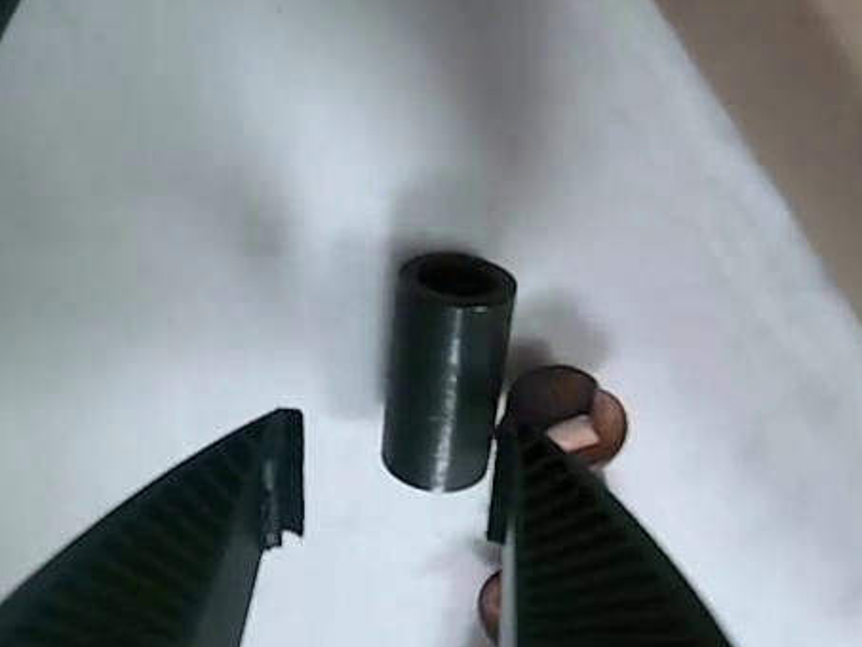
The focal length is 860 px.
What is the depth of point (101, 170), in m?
0.124
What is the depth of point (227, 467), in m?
0.118
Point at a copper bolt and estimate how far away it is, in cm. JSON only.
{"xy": [564, 411], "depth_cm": 13.2}
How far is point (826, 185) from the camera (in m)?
0.119
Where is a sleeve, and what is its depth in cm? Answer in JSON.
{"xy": [451, 372], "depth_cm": 11.8}
